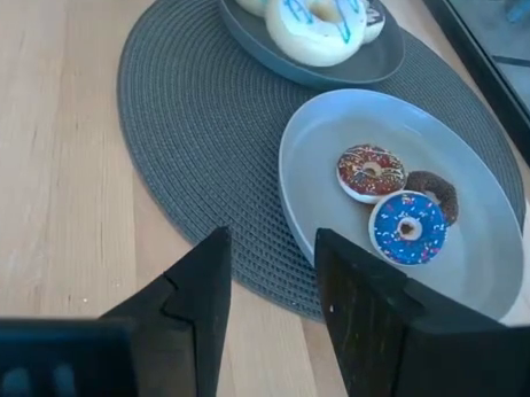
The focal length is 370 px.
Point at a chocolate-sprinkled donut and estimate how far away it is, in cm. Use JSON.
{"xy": [425, 183], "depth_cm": 27.2}
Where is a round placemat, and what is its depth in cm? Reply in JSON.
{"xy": [208, 106], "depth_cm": 28.3}
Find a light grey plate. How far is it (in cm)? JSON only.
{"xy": [348, 117], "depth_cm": 31.5}
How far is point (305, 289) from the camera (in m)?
0.228
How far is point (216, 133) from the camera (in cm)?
27.2
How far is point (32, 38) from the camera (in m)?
0.269
